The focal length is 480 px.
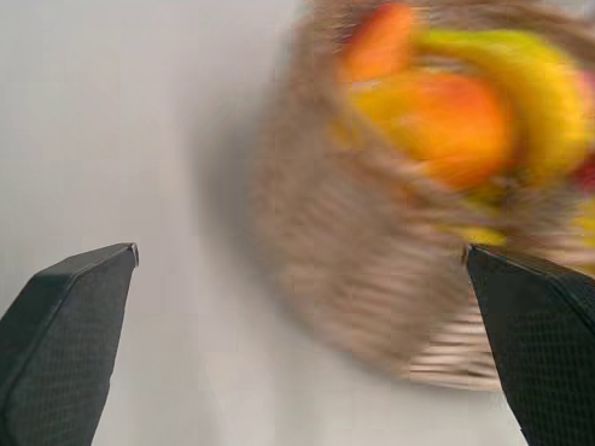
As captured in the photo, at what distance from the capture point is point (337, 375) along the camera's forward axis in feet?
0.711

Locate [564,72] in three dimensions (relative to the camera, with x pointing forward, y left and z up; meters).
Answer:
(0.211, -0.115, 0.065)

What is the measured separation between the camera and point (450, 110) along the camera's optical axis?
202 millimetres

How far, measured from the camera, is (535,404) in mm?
78

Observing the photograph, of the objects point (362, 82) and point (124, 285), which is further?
point (362, 82)

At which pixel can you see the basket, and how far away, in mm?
(371,279), 189 mm

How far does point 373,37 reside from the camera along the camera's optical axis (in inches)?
8.80

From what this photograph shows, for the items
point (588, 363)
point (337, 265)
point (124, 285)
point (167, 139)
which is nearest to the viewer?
point (588, 363)

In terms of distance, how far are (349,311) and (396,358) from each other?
0.029m

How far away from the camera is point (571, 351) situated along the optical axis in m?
0.070

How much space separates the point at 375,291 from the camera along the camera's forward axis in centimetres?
19.1

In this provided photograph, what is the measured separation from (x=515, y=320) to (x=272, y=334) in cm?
14.7

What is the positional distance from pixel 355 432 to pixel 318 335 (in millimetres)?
44

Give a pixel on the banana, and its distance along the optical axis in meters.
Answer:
[517, 83], 0.214 meters

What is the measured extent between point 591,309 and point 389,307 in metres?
0.126

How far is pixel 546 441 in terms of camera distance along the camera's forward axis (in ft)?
0.248

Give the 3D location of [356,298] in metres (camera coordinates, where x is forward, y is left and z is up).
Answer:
(0.201, -0.024, -0.031)

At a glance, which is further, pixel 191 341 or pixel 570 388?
pixel 191 341

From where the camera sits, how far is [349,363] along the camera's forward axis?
0.220 metres
